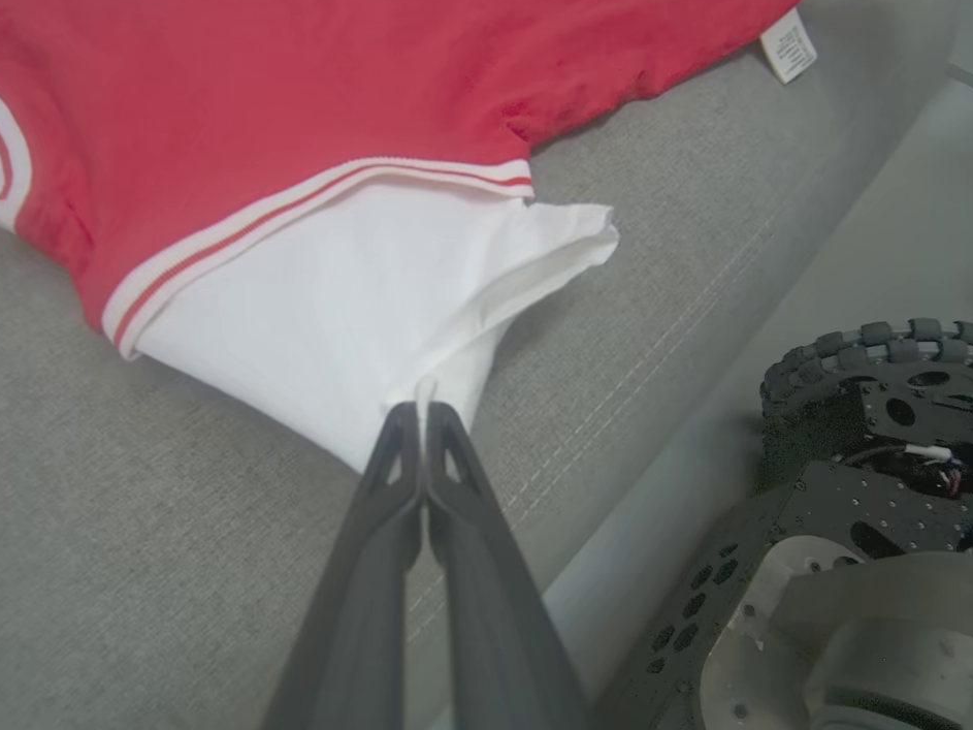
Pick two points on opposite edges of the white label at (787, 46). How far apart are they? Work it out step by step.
True size ≈ 3.0 cm
Opposite edges: (776, 22), (800, 73)
Size in the image = √((800 − 776)² + (73 − 22)²) = 56 px
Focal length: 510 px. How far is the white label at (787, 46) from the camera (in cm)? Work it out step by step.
Distance from the camera = focal length × true size ÷ size in the image = 510 × 3.0 ÷ 56 = 27.3 cm
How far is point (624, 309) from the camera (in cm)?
18.8
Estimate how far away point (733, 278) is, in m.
0.21
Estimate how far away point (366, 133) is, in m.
0.18
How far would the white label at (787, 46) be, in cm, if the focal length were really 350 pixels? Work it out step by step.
Distance from the camera = focal length × true size ÷ size in the image = 350 × 3.0 ÷ 56 = 18.8 cm
